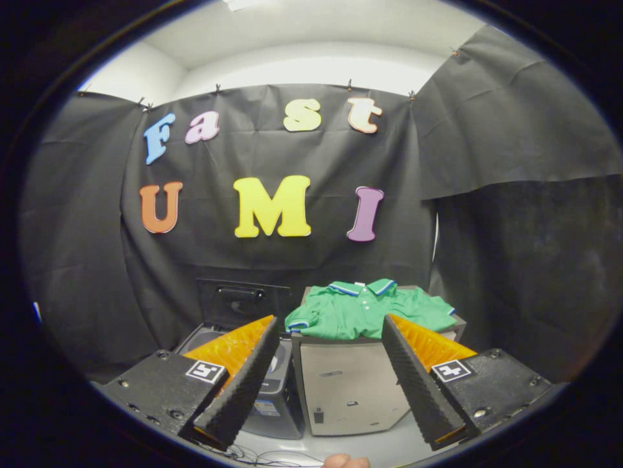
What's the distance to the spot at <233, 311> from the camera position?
662 mm.
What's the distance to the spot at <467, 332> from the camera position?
594 mm.
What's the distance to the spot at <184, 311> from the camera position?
994 mm.
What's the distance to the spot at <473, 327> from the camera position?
571 mm.
